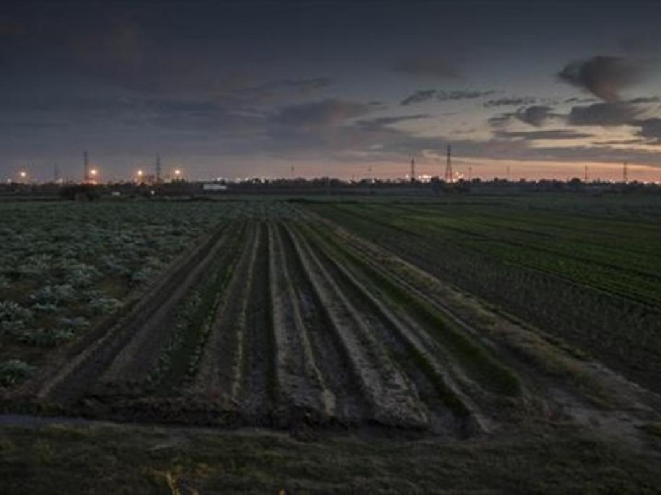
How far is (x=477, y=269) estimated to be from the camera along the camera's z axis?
95.2 feet

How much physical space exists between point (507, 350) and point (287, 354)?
532 centimetres

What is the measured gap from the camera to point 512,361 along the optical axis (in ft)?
47.5

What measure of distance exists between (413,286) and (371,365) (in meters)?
10.8

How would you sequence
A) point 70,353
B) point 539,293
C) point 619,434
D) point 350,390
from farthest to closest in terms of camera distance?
point 539,293
point 70,353
point 350,390
point 619,434

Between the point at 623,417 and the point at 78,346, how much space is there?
11.6m

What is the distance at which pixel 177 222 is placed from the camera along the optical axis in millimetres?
59968

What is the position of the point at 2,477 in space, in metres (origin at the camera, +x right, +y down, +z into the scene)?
(-4.22, 2.96, 8.20)

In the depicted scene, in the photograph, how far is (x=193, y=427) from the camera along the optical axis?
10351mm

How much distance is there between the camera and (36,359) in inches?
542

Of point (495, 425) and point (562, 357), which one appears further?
point (562, 357)

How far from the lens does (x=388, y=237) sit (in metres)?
45.9

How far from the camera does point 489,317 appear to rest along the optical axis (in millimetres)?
18725

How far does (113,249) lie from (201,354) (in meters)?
23.2

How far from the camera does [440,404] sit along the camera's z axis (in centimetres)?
1148

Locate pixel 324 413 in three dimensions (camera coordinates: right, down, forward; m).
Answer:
(-0.09, 2.81, 10.83)

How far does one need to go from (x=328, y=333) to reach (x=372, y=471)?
7964 mm

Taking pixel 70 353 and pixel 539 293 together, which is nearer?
pixel 70 353

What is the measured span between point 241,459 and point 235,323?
8396 mm

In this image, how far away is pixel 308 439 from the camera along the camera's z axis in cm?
981

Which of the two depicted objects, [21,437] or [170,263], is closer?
[21,437]

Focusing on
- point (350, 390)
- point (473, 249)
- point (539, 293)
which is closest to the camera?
point (350, 390)

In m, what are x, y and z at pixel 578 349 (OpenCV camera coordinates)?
(5.93, 2.45, 15.36)
